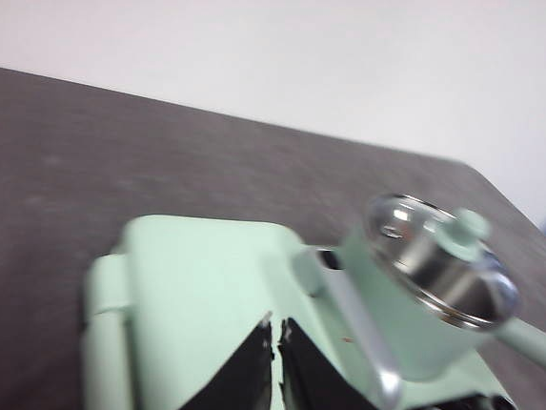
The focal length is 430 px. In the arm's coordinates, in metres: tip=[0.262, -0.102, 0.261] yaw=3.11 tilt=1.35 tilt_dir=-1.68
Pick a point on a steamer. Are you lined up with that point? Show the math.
Steamer: pixel (413, 305)
Where the gripper would land, going straight down: below the picture
Error right in the picture ≈ 0.149 m
Error up in the picture ≈ 0.162 m
Picture right, in the arm's axes = (cos(yaw), sin(yaw)) = (cos(3.11), sin(3.11)) = (-1.000, 0.032)
Picture up, in the arm's axes = (-sin(yaw), cos(yaw)) = (-0.032, -1.000)
Move = error right × picture right + error up × picture up = 0.149 × (-1.000, 0.032) + 0.162 × (-0.032, -1.000) = (-0.154, -0.157) m
New position = tip + move = (0.262, -0.102) + (-0.154, -0.157) = (0.108, -0.259) m
Distance to move = √((-0.154)² + (-0.157)²) = 0.220 m
Lined up (within 0.02 m)? 0.220 ≥ 0.02, so no
